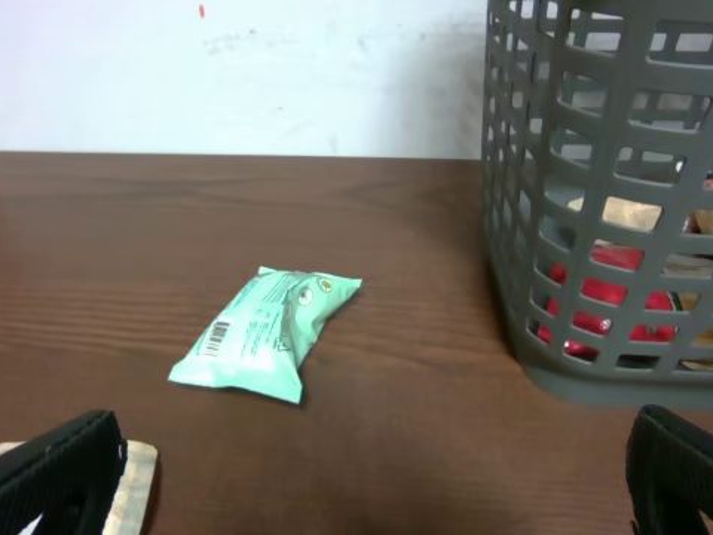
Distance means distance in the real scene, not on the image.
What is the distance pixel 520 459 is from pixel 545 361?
2.37 inches

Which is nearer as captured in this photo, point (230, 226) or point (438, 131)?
point (230, 226)

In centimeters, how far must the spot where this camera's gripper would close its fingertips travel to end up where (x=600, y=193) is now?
16.5

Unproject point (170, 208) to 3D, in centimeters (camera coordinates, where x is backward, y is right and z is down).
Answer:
(-50.7, -19.7, -6.2)

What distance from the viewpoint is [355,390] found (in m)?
0.31

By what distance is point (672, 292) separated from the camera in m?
0.22

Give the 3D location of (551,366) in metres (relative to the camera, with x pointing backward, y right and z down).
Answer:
(-0.293, 0.118, 0.060)

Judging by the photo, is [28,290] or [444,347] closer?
[444,347]

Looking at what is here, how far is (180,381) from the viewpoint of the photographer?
29.9 centimetres

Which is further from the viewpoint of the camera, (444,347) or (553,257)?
(444,347)

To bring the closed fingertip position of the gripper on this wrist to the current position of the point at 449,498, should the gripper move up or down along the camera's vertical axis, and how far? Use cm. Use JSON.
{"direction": "down", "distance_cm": 8.8}

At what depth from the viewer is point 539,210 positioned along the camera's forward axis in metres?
0.24

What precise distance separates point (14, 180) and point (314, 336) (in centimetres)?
45.8

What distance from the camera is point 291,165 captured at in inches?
23.32

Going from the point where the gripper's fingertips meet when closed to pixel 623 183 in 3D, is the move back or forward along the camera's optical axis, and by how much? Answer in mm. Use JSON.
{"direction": "forward", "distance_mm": 101}

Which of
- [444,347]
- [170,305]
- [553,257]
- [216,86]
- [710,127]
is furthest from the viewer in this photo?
[216,86]

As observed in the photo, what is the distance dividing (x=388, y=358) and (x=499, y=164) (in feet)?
0.50

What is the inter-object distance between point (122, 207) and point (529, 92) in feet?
1.41

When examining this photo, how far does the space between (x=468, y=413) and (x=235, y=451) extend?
0.14 m

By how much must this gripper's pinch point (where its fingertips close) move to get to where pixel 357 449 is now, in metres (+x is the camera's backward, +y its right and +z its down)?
(-0.182, 0.003, 0.071)

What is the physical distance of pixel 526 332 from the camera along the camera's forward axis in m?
0.29

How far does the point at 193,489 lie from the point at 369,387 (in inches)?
4.69

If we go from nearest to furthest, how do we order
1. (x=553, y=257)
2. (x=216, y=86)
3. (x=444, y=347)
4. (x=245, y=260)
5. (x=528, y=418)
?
(x=553, y=257), (x=528, y=418), (x=444, y=347), (x=245, y=260), (x=216, y=86)

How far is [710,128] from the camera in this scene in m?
0.17

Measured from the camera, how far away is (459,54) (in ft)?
1.77

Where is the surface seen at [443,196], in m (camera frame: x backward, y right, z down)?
(-0.528, 0.094, -0.077)

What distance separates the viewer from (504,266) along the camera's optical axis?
0.34 m
